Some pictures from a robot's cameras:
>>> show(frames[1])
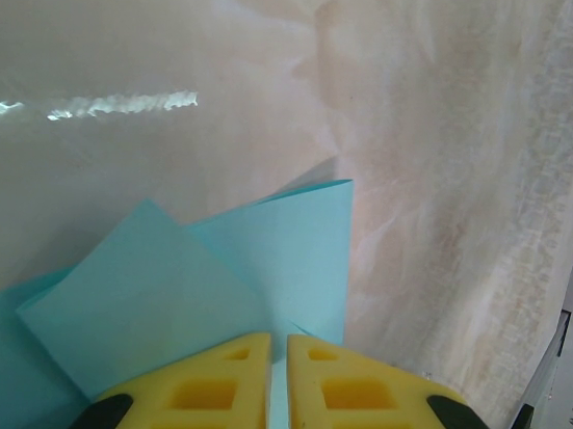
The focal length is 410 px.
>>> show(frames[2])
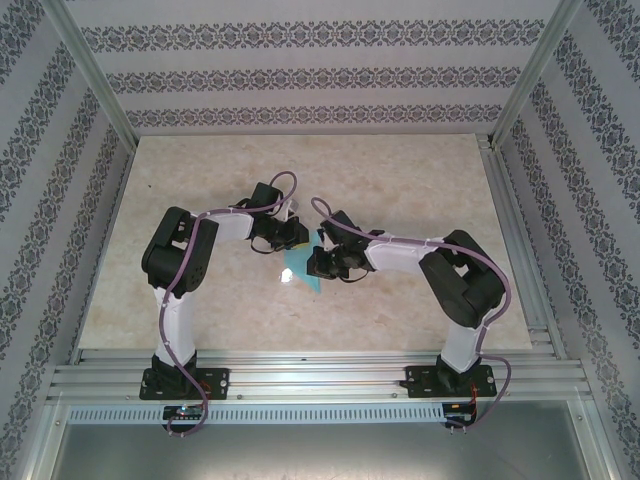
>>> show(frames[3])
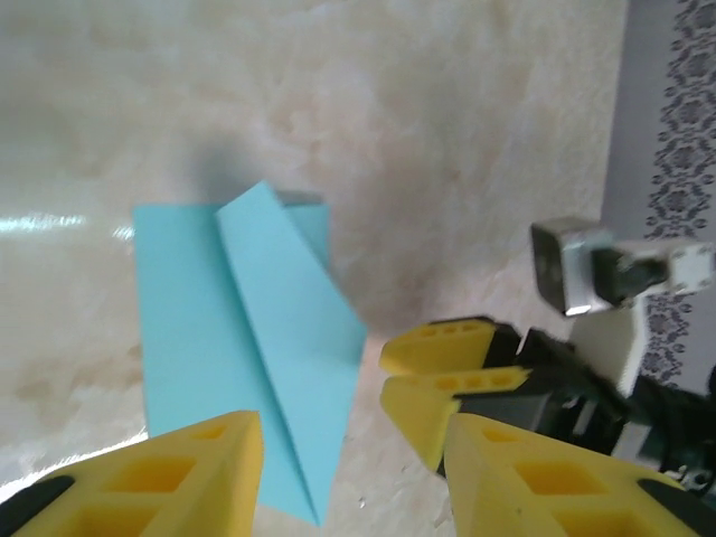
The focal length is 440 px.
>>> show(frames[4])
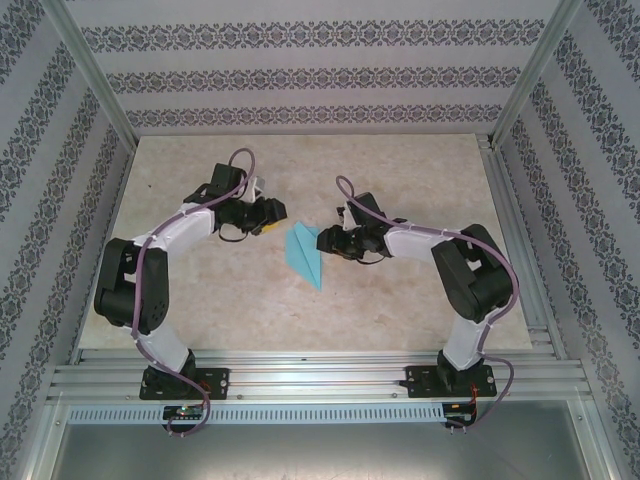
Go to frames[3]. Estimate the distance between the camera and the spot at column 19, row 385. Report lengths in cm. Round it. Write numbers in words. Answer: fourteen centimetres
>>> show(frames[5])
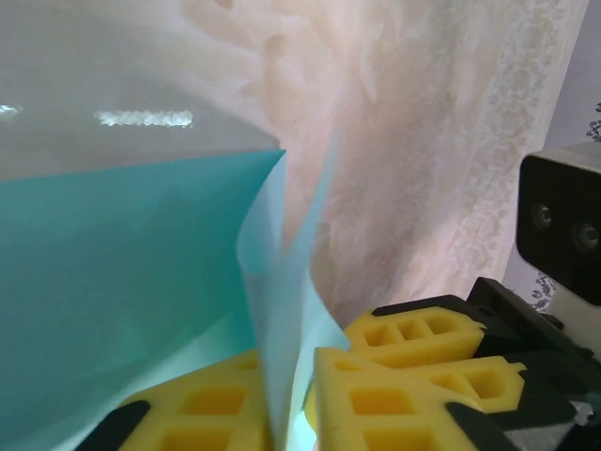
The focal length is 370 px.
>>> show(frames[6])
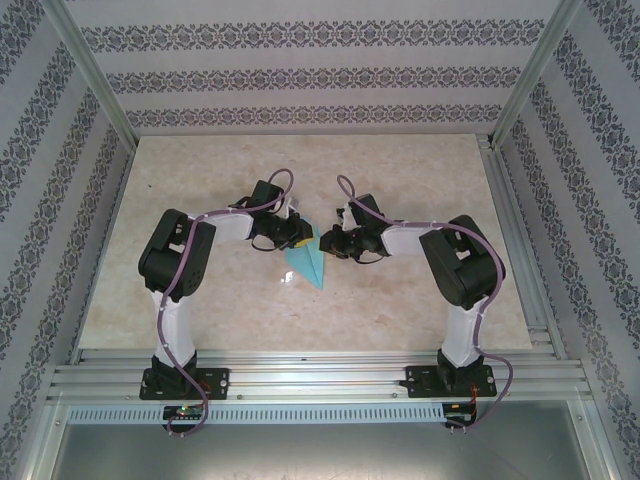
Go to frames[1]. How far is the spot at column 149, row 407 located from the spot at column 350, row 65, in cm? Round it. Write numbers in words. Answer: eight centimetres
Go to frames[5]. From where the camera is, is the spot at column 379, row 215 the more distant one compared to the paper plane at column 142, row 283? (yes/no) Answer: yes
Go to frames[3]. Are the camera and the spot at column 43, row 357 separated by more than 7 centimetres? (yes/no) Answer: yes
